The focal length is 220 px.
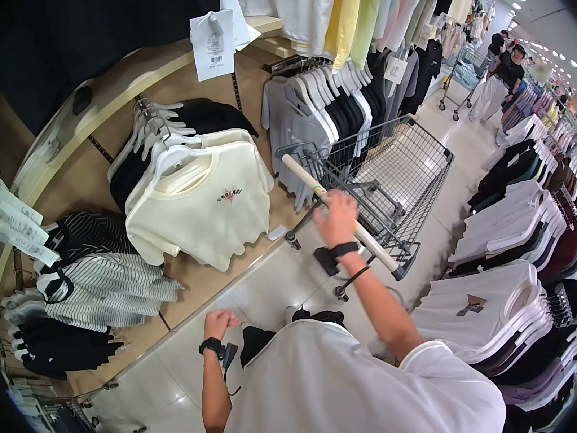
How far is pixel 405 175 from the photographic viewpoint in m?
1.170

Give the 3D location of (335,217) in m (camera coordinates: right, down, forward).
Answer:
(0.099, 0.003, 0.463)

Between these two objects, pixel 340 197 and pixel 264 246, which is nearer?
pixel 340 197

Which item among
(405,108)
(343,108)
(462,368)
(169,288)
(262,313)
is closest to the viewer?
(462,368)

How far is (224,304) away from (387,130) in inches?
56.16

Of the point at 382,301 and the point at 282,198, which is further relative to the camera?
the point at 282,198

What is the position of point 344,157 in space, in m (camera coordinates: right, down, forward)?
(0.242, -0.258, 0.924)

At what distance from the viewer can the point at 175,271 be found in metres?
1.313

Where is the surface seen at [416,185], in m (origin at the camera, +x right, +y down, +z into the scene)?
(0.749, -0.177, 1.142)

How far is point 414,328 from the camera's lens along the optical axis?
316mm

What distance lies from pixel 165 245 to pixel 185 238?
0.077 metres

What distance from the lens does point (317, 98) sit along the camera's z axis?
719 mm

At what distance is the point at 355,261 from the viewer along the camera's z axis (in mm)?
440

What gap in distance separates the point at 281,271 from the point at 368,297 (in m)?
1.069

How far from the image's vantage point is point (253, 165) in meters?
0.681

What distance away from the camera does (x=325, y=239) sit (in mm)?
461

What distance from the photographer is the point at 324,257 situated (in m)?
0.481

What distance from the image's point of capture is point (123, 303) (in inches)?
27.34

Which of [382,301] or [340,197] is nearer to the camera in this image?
[382,301]

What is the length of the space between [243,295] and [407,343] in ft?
3.989

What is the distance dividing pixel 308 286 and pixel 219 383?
1075 millimetres

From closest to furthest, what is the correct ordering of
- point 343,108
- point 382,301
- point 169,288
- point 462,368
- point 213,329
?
1. point 462,368
2. point 382,301
3. point 213,329
4. point 343,108
5. point 169,288

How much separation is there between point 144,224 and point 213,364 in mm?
400
